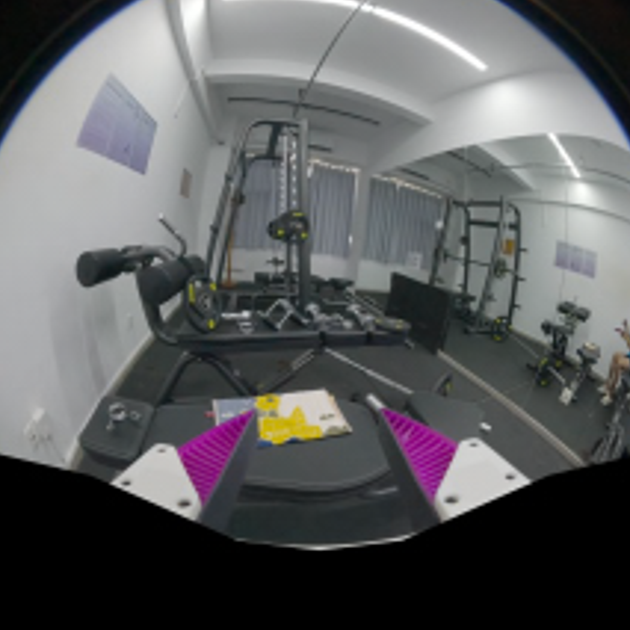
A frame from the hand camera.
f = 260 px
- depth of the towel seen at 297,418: 0.7 metres
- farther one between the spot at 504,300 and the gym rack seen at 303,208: the spot at 504,300
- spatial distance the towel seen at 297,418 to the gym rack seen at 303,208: 2.1 metres
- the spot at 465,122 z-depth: 1.8 metres
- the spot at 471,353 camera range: 2.8 metres
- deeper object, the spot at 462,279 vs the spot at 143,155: the spot at 462,279
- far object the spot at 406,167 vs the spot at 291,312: the spot at 406,167
